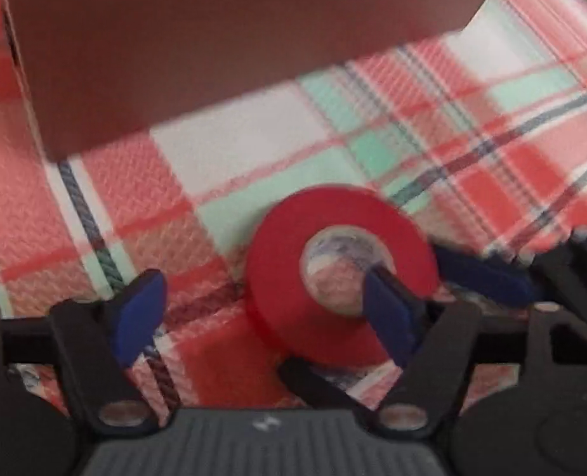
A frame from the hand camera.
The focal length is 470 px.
The surface at (488,231) further away than the surface at (84,286)?
yes
I want to know how far the surface at (203,18) is from the camera. Tell me briefly.
14.9 centimetres or so.
The surface at (320,364) is how far from the surface at (553,129)? Tell me briefly.
Estimated: 21.9 centimetres.
Say which is nearer to the lens: the surface at (553,129) or the surface at (320,364). Tell me briefly.
The surface at (320,364) sits closer.
Depth check: which is nearer the camera, the surface at (539,186) or the surface at (135,42)? Tell me briefly.
Closer: the surface at (135,42)
